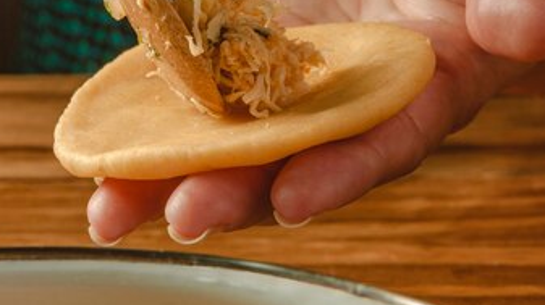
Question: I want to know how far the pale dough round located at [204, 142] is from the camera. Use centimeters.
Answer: About 52.8 centimeters

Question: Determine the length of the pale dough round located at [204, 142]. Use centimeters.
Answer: About 11.3 centimeters

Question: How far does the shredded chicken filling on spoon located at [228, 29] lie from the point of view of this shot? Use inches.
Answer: About 21.8 inches

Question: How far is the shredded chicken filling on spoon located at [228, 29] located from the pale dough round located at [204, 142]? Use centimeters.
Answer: About 4.2 centimeters

